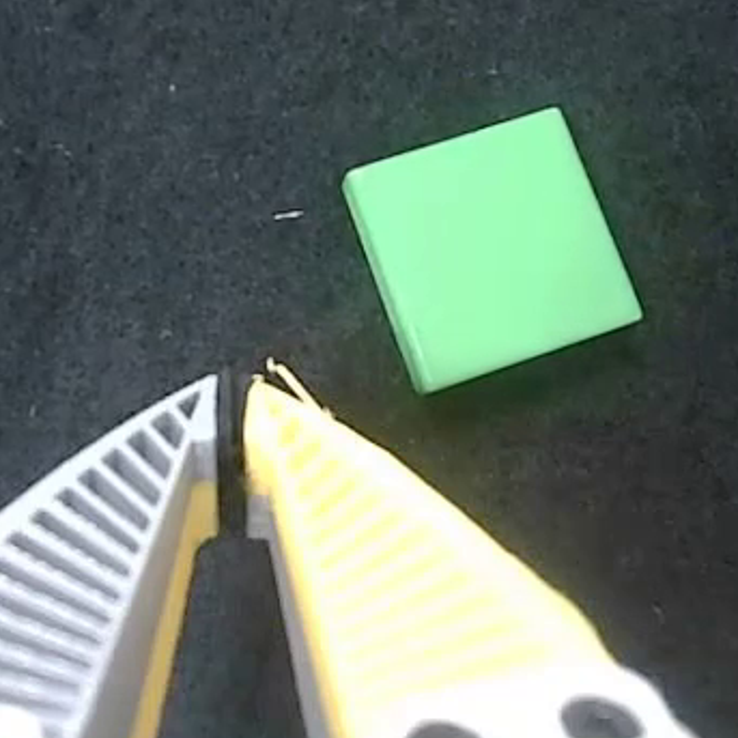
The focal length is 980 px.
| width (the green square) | 3.5 centimeters |
